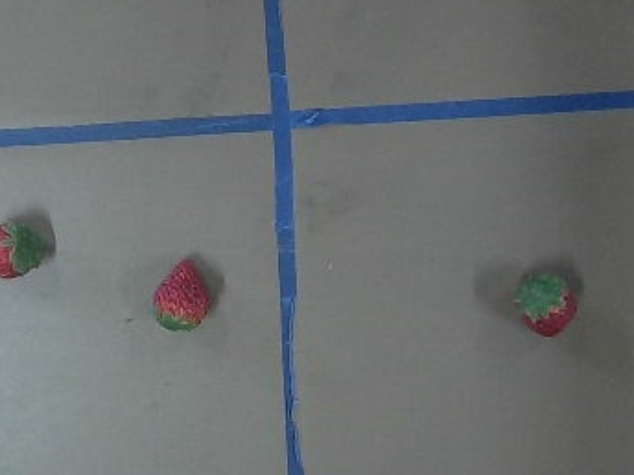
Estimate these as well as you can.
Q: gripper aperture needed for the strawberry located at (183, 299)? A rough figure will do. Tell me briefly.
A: 30 millimetres wide.
